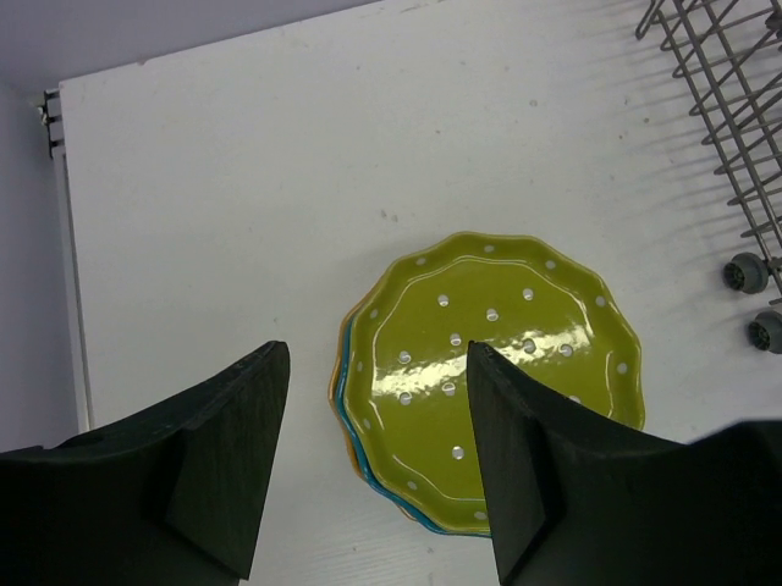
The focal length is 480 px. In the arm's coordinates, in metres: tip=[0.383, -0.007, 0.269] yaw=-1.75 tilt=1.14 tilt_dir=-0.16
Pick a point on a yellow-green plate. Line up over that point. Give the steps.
Yellow-green plate: at (506, 292)
Spot straight below the gripper: (399, 389)
Gap right in the image ≈ 0.074 m
Gap up in the image ≈ 0.064 m
Image right, in the arm's axes = (cos(yaw), sin(yaw)) = (cos(-1.75), sin(-1.75)) = (-0.178, -0.984)
Image up, in the arm's axes = (-sin(yaw), cos(yaw)) = (0.984, -0.178)
Move = gap right × image right + gap up × image up = 0.074 × (-0.178, -0.984) + 0.064 × (0.984, -0.178) = (0.050, -0.084) m
Target = tip + move = (0.383, -0.007) + (0.050, -0.084) = (0.433, -0.091) m
Length of the move = √(0.050² + (-0.084)²) = 0.098 m
Lined up before moving (within 0.02 m)? 0.098 ≥ 0.02, so no
